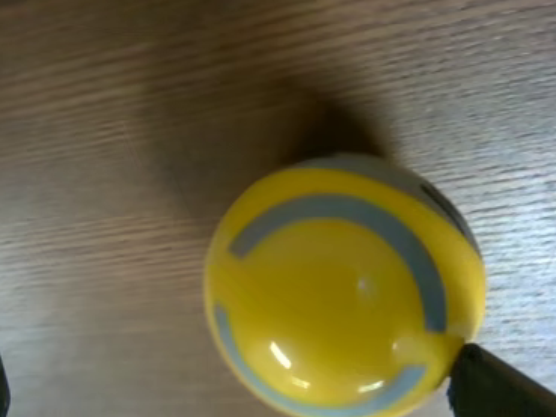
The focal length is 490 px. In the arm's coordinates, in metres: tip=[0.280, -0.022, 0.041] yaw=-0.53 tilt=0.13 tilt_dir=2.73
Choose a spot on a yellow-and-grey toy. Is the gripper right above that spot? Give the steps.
Yellow-and-grey toy: pixel (345, 280)
Going straight down, the gripper lands at: (217, 359)
Error right in the picture ≈ 0.022 m
Error up in the picture ≈ 0.021 m
Picture right, in the arm's axes = (cos(yaw), sin(yaw)) = (cos(-0.53), sin(-0.53)) = (0.863, -0.506)
Picture up, in the arm's axes = (-sin(yaw), cos(yaw)) = (0.506, 0.863)
Move = error right × picture right + error up × picture up = 0.022 × (0.863, -0.506) + 0.021 × (0.506, 0.863) = (0.030, 0.007) m
New position = tip + move = (0.280, -0.022) + (0.030, 0.007) = (0.310, -0.015) m
Distance to move = √(0.030² + 0.007²) = 0.031 m
Lined up (within 0.02 m)? 0.031 ≥ 0.02, so no
